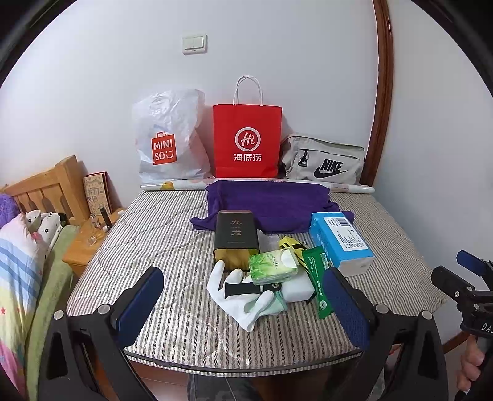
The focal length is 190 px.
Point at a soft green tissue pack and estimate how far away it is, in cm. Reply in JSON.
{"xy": [273, 266], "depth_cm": 28.8}
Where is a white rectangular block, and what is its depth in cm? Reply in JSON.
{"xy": [299, 290], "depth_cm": 28.1}
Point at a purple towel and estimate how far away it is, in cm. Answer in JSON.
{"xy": [268, 205], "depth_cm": 54.1}
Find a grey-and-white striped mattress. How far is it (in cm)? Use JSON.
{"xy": [160, 234], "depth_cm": 42.9}
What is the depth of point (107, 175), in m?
0.729
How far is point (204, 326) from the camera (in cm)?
25.2
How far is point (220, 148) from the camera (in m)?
0.616
